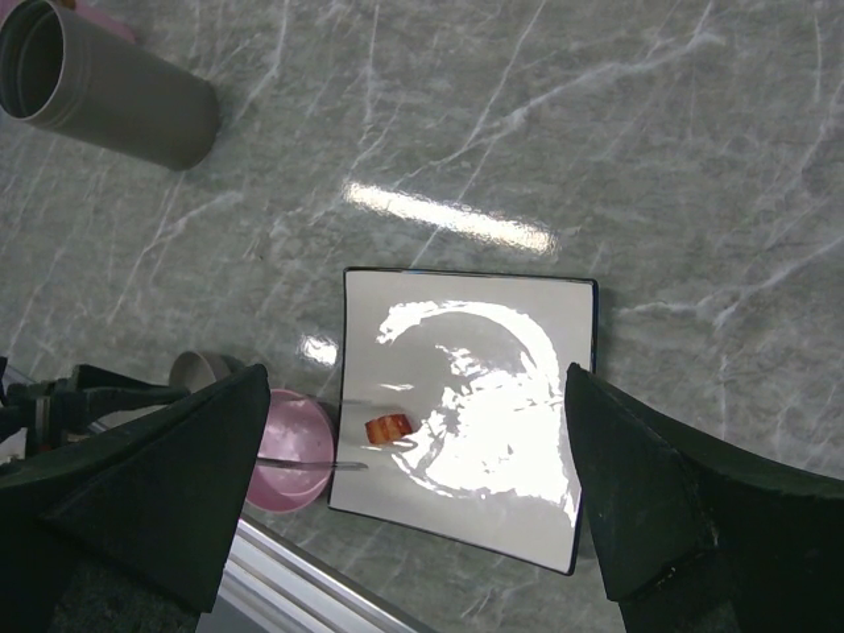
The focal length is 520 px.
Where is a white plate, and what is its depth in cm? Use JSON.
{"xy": [464, 352], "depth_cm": 41.8}
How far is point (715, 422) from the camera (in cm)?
35.7
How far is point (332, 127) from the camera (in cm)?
48.9
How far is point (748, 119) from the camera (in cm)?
35.1
